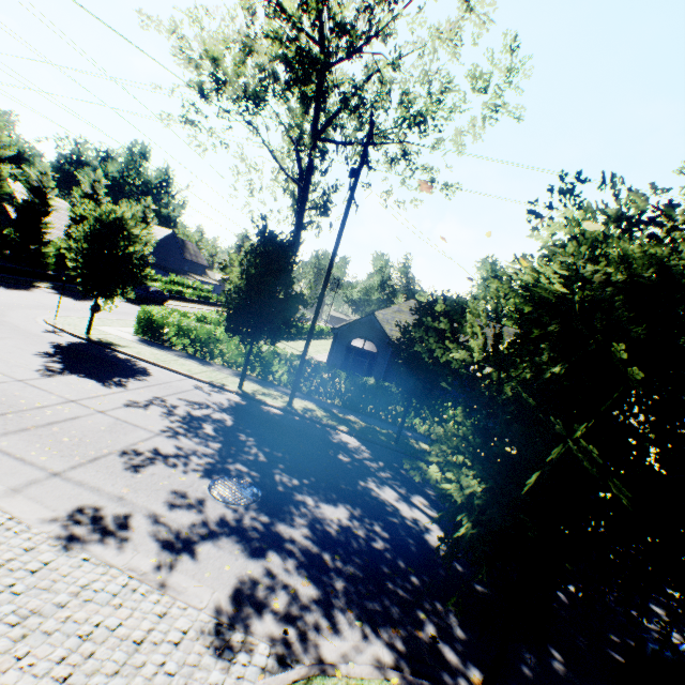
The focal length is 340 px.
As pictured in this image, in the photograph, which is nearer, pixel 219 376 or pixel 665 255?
pixel 665 255

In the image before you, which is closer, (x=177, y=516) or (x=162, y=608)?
(x=162, y=608)

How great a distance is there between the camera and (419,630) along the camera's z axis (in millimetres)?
5344

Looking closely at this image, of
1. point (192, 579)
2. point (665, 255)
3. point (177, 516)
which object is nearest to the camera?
point (665, 255)

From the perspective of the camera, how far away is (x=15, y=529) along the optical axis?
16.2 feet

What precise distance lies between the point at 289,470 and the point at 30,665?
5967mm

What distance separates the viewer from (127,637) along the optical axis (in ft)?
13.1

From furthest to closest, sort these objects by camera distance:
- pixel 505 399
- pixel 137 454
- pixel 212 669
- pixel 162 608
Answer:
pixel 137 454
pixel 162 608
pixel 212 669
pixel 505 399

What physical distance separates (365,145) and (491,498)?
13981 mm

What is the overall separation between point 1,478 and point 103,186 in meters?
35.8

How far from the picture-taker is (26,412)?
8086mm

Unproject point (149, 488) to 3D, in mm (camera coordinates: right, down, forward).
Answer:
(-3788, 2864, 6715)

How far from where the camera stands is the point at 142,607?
4.38m

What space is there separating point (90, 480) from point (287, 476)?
4152 mm

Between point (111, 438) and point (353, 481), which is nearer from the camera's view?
point (111, 438)

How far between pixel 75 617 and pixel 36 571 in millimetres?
946

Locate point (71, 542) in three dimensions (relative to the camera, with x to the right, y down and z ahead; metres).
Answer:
(-3.97, 2.92, 5.01)

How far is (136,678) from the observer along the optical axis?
11.9 ft

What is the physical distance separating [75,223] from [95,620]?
37909 mm

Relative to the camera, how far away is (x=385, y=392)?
53.8 feet

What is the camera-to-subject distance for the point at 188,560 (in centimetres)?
533

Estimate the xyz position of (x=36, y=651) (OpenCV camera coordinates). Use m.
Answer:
(-3.19, 3.22, 3.57)

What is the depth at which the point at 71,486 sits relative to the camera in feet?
20.1
